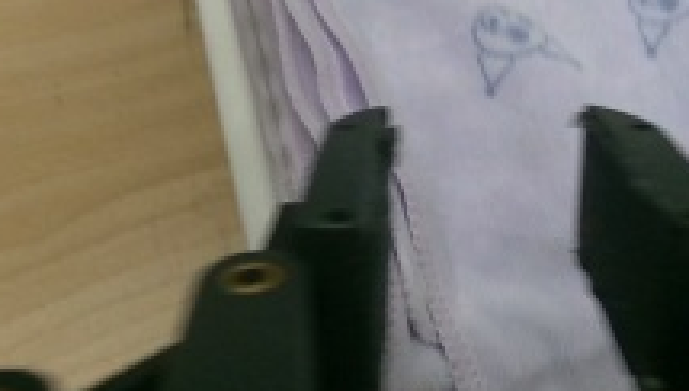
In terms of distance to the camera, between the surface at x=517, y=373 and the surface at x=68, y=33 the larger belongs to the surface at x=68, y=33.
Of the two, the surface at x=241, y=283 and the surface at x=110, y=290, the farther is the surface at x=110, y=290.
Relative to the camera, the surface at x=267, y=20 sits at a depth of 7 inches.
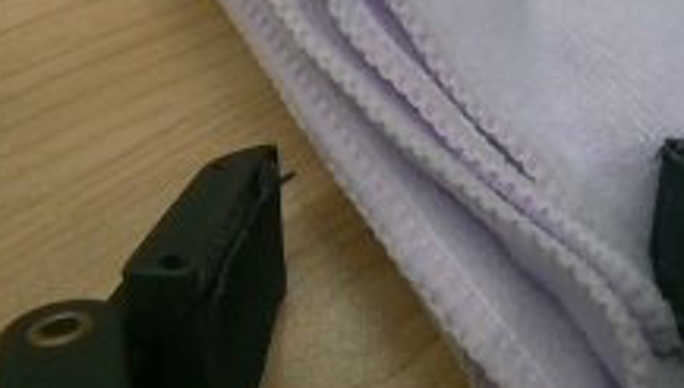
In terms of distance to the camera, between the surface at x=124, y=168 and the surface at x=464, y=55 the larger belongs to the surface at x=124, y=168.
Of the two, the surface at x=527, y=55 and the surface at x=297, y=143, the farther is the surface at x=297, y=143.
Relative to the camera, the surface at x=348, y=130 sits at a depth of 4 inches.
